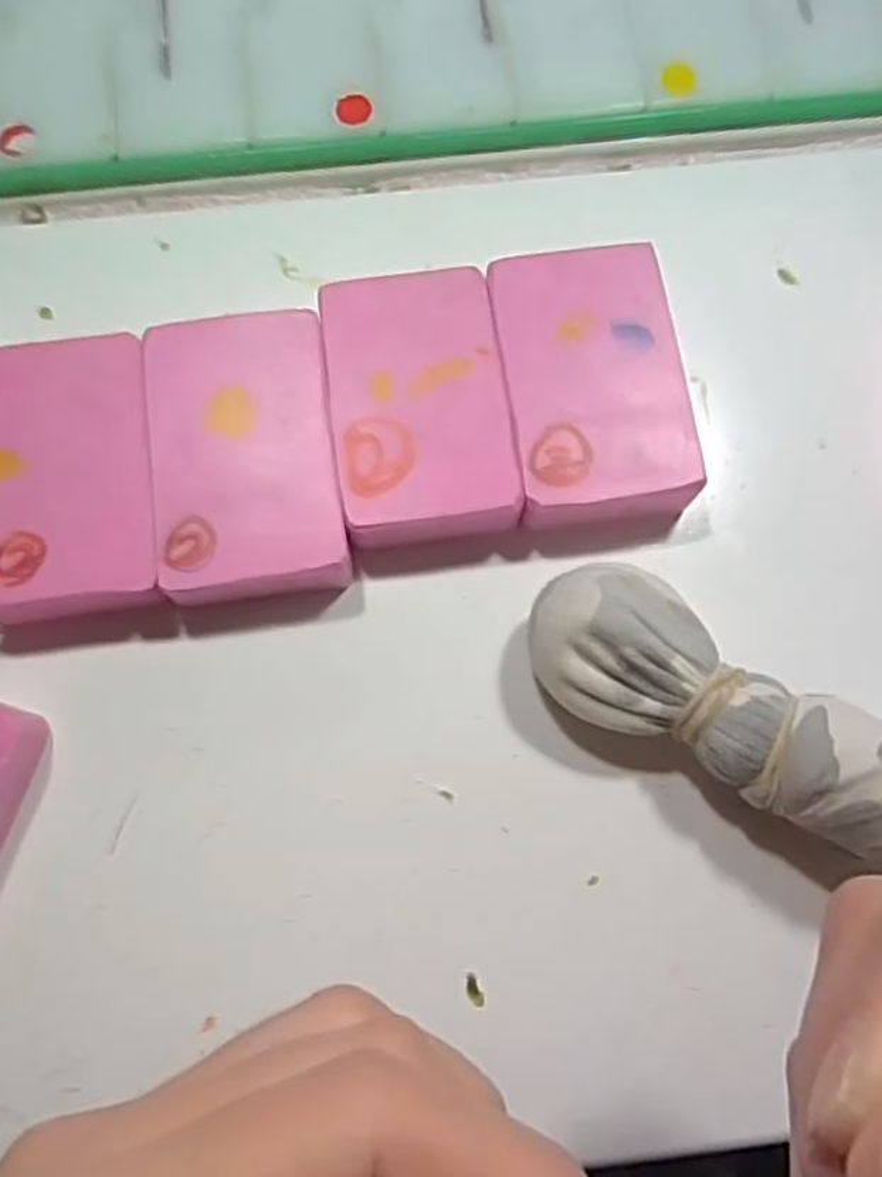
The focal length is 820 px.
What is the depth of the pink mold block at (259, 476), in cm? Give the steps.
Opposite edges: (224, 317), (257, 598)
Physical size ≈ 7.1 cm
Size in the image = √((257 - 224)² + (598 - 317)²) = 283 px
Distance from the camera = focal length × physical size / size in the image = 820 × 7.1 / 283 = 20.6 cm
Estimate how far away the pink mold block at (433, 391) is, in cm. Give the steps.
Opposite edges: (401, 275), (438, 538)
Physical size ≈ 6.9 cm
Size in the image = √((438 - 401)² + (538 - 275)²) = 266 px
Distance from the camera = focal length × physical size / size in the image = 820 × 6.9 / 266 = 21.3 cm
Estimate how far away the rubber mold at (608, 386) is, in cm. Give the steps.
Opposite edges: (576, 249), (619, 520)
Physical size ≈ 7.2 cm
Size in the image = √((619 - 576)² + (520 - 249)²) = 274 px
Distance from the camera = focal length × physical size / size in the image = 820 × 7.2 / 274 = 21.5 cm
